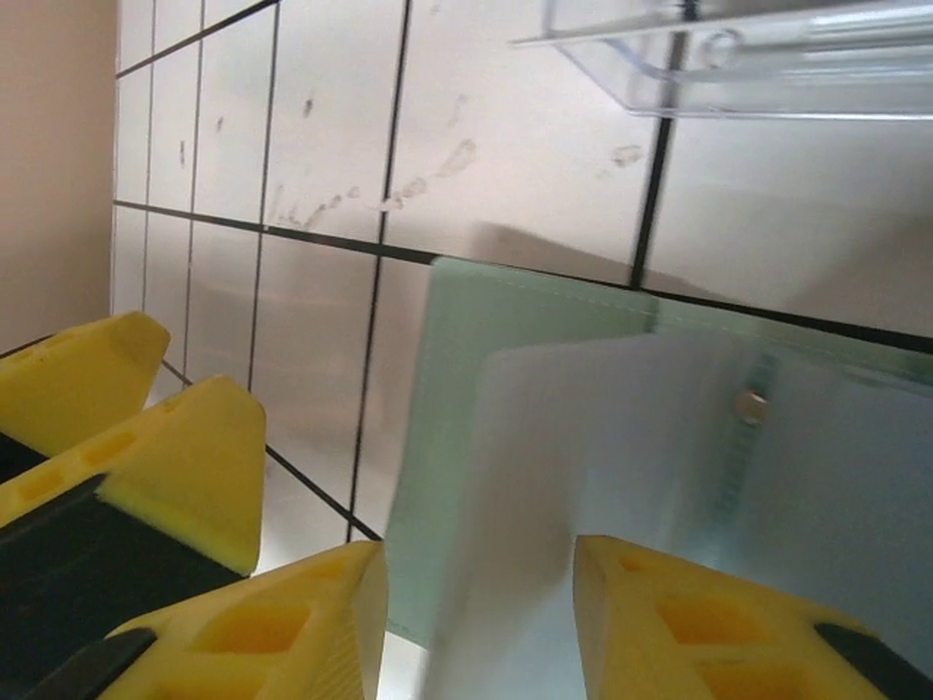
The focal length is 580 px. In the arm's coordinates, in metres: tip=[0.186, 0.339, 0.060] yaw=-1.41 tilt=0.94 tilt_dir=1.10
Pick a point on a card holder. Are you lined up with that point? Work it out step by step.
Card holder: at (446, 393)
Spot straight below the gripper: (508, 559)
Gap right in the picture ~ -0.064 m
Gap up in the picture ~ 0.027 m
Picture right, in the arm's axes = (cos(yaw), sin(yaw)) = (cos(-1.41), sin(-1.41)) = (0.160, -0.987)
Picture up, in the arm's axes = (-sin(yaw), cos(yaw)) = (0.987, 0.160)
Move = gap right * picture right + gap up * picture up = -0.064 * (0.160, -0.987) + 0.027 * (0.987, 0.160) = (0.016, 0.067) m
Target = tip + move = (0.186, 0.339) + (0.016, 0.067) = (0.202, 0.406) m
Length of the move = sqrt(0.016**2 + 0.067**2) = 0.069 m
Lined up (within 0.02 m)? 0.069 >= 0.02, so no
